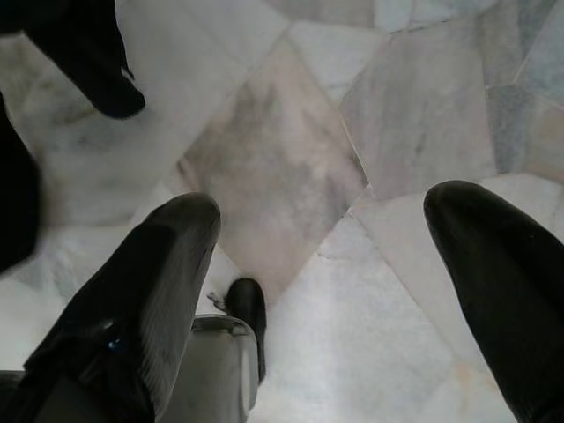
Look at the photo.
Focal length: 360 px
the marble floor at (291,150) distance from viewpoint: 25.9 in.
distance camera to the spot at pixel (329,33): 26.1 in.
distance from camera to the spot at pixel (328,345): 25.4 in.
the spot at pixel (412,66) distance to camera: 25.9 in.
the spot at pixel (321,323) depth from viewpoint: 25.4 in.
